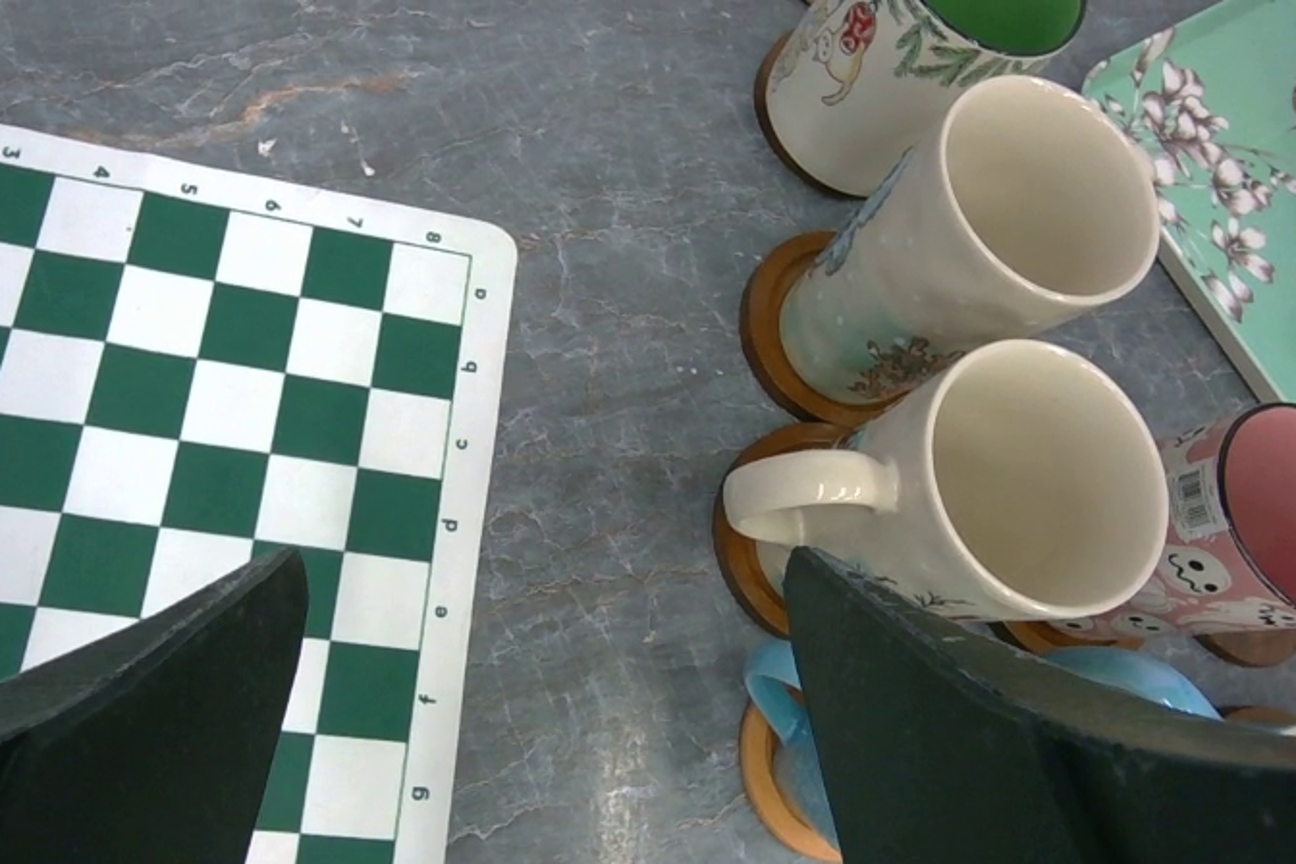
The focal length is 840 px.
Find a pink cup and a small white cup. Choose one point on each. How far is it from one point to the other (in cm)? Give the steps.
Pink cup: at (1260, 558), depth ~ 31.8 cm
Small white cup: at (988, 500), depth ~ 32.7 cm
Gap in the image plane ~ 10.3 cm
Depth gap = 32.7 - 31.8 = 0.9 cm
Distance = sqrt(gap in the image plane**2 + depth gap**2) = sqrt(10.3**2 + 0.9**2) = 10.3 cm
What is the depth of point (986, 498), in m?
0.33
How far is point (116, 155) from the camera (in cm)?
37.2
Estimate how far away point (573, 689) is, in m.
0.36
